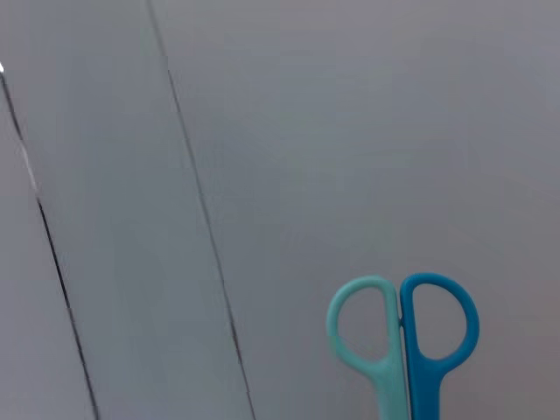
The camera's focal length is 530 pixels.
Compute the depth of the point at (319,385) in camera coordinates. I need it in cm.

55.8 cm

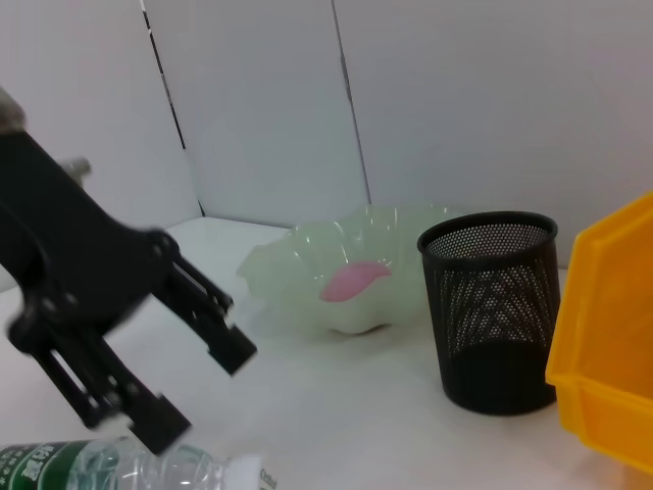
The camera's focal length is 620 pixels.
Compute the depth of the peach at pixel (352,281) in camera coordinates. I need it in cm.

51.8 cm

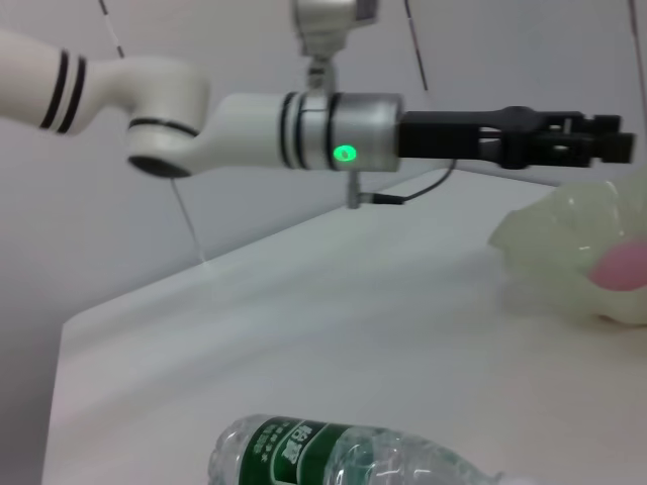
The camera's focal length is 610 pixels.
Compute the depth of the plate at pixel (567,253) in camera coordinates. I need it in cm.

53.2 cm

